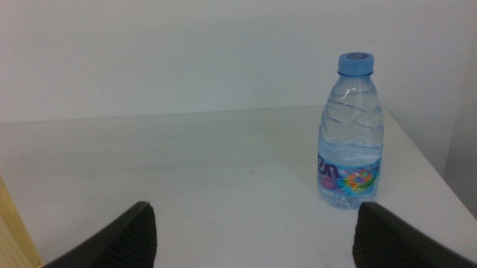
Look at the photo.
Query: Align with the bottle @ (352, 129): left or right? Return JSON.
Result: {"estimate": "right"}
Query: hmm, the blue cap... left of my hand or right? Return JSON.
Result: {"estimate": "right"}
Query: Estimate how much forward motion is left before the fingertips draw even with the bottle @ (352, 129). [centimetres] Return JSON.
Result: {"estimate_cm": 21.7}
